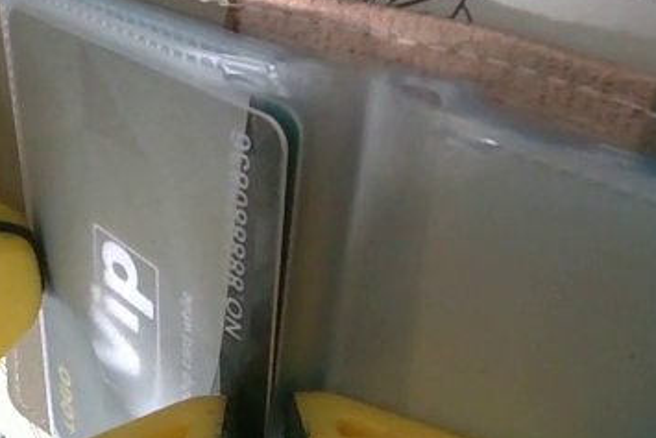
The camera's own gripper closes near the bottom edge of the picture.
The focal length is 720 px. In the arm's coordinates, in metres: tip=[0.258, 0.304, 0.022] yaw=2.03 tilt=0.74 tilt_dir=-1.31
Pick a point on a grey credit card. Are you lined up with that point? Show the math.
Grey credit card: at (152, 194)
Where the gripper would land, going straight down: (264, 424)
Offset right in the picture ~ -0.020 m
Offset up in the picture ~ 0.027 m
Picture right, in the arm's axes = (cos(yaw), sin(yaw)) = (cos(2.03), sin(2.03)) = (-0.443, 0.896)
Picture up, in the arm's axes = (-sin(yaw), cos(yaw)) = (-0.896, -0.443)
Move = offset right * picture right + offset up * picture up = -0.020 * (-0.443, 0.896) + 0.027 * (-0.896, -0.443) = (-0.015, -0.030) m
Goal = tip + move = (0.258, 0.304) + (-0.015, -0.030) = (0.243, 0.274) m
Length of the move = sqrt((-0.015)**2 + (-0.030)**2) = 0.034 m
Lined up (within 0.02 m)? 0.034 >= 0.02, so no
